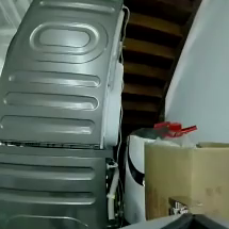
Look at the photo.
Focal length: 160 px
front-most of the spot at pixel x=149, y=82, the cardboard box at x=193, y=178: cardboard box at x=193, y=178
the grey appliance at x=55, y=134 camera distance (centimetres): 65.5
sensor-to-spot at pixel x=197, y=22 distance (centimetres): 148.3
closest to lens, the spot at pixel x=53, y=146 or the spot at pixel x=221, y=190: spot at pixel x=221, y=190
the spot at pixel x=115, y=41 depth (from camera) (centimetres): 78.4
